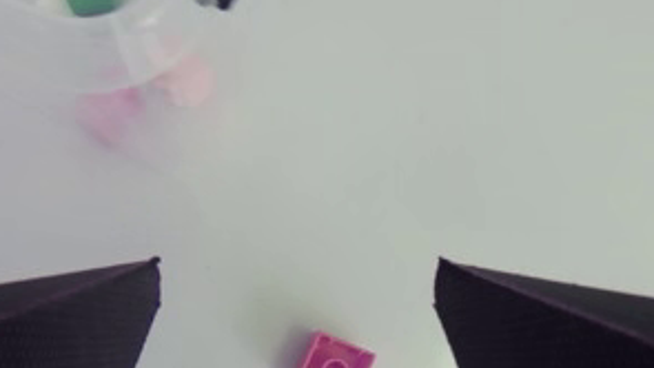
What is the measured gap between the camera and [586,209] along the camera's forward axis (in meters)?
0.307

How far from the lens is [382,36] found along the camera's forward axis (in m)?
0.324

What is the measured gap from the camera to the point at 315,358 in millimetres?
242

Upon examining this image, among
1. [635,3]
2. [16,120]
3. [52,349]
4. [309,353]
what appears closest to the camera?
[52,349]

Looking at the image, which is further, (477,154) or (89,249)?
(477,154)

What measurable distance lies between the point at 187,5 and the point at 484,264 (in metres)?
0.231

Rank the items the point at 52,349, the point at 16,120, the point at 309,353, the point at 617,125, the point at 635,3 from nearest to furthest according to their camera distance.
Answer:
the point at 52,349
the point at 309,353
the point at 16,120
the point at 617,125
the point at 635,3

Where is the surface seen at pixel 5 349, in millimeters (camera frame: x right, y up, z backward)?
(-40, -22, -51)

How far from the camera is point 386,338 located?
0.267 metres

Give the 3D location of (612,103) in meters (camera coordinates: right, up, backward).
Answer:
(0.219, 0.057, -0.337)

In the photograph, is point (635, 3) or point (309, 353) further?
point (635, 3)

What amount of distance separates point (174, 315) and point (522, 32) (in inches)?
11.97

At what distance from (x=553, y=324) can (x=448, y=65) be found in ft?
0.919

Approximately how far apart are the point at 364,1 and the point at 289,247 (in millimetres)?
176

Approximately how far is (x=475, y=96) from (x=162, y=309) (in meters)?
0.233

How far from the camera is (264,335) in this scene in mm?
258

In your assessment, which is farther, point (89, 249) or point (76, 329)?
point (89, 249)

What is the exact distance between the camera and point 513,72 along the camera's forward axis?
331 millimetres

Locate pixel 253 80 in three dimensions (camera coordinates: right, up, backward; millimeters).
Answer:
(-45, 63, -302)

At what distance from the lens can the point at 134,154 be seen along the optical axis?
0.909 feet

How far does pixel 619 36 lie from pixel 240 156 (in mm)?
324

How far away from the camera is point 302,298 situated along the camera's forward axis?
26.7cm

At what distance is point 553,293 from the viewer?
0.072 meters
